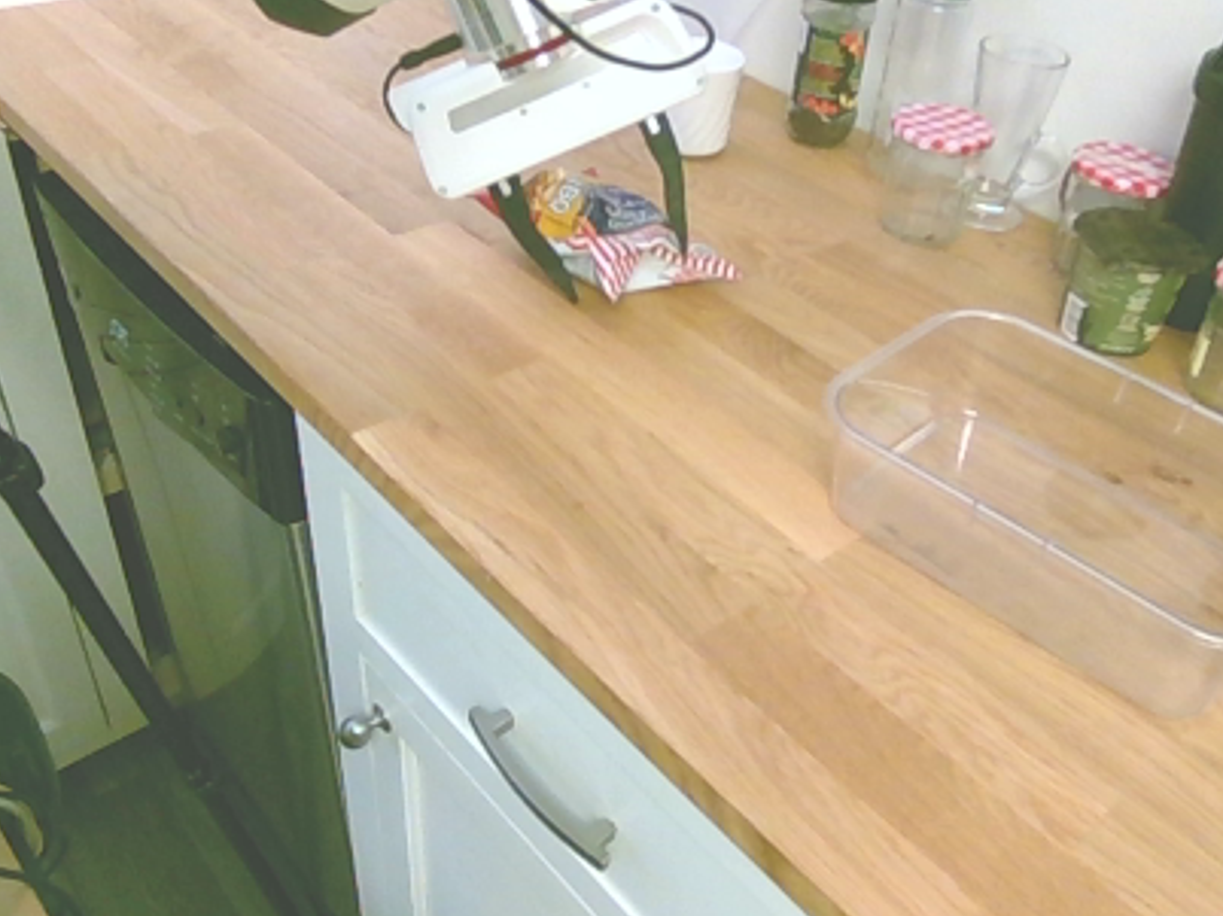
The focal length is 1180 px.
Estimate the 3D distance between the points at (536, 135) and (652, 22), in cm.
10.5
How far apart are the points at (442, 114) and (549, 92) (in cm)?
7.1
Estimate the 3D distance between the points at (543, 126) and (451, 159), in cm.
6.5
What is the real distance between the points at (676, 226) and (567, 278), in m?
0.085
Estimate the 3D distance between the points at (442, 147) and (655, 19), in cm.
16.3
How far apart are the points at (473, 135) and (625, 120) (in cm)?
10.1
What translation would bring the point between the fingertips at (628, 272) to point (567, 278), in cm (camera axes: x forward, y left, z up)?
-1.3, 4.2, -0.6
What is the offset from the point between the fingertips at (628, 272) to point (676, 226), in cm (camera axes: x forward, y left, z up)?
-2.1, -3.5, 2.9
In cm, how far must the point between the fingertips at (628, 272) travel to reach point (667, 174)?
7.7
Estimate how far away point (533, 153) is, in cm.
79.2
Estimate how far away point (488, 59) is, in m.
0.768
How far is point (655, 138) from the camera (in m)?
0.802
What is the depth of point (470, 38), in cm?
74.9
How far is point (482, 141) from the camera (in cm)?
78.6
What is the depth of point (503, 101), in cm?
77.9
